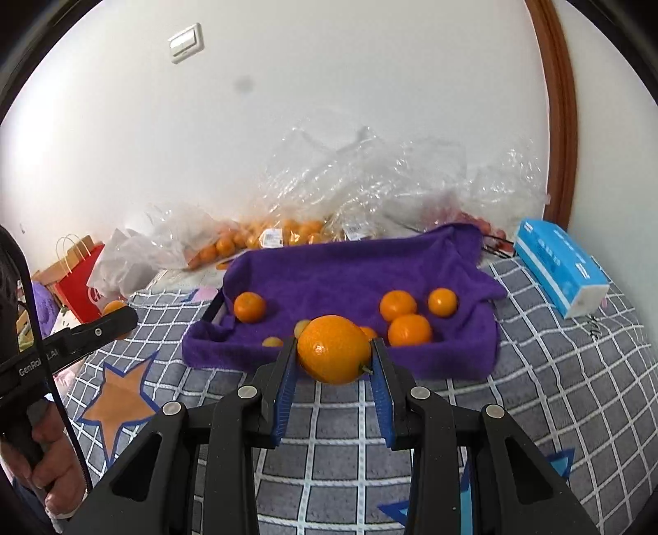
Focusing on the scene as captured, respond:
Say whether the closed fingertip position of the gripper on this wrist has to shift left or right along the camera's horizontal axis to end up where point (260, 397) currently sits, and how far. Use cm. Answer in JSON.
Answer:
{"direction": "left", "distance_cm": 2.5}

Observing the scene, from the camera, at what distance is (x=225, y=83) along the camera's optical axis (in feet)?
1.200

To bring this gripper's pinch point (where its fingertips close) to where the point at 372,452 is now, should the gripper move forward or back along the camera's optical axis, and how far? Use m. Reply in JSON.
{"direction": "forward", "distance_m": 0.040}

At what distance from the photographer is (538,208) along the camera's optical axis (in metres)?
0.431

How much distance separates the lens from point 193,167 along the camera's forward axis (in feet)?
1.562

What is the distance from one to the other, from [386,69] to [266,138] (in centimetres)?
27.2

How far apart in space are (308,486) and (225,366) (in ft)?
0.530

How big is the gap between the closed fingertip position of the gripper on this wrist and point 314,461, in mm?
119

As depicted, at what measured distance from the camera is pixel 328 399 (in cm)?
21.9

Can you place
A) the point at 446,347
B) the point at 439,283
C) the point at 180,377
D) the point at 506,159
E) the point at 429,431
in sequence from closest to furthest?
the point at 429,431, the point at 446,347, the point at 180,377, the point at 439,283, the point at 506,159

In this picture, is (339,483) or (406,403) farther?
(339,483)

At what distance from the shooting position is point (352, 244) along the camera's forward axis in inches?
14.86

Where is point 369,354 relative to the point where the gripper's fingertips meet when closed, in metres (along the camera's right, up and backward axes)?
(0.014, 0.005, 0.023)

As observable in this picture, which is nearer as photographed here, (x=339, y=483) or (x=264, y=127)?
(x=339, y=483)

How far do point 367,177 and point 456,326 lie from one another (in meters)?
0.269

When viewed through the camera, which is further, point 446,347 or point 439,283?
point 439,283

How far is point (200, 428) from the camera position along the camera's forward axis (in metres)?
0.062

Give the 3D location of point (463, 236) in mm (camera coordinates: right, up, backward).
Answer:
(200, 68, -352)

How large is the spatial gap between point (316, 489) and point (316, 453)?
0.033 metres

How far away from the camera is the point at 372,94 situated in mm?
375

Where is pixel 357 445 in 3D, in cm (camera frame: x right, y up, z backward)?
(1.9, -13.6, -17.6)

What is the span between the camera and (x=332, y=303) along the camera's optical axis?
321 millimetres

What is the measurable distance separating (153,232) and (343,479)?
0.466m

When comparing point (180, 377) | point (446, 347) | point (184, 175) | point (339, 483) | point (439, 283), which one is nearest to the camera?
point (339, 483)

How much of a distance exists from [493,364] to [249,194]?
0.531 metres

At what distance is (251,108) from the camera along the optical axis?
401 mm

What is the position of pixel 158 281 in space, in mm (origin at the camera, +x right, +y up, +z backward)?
(-389, -2, -464)
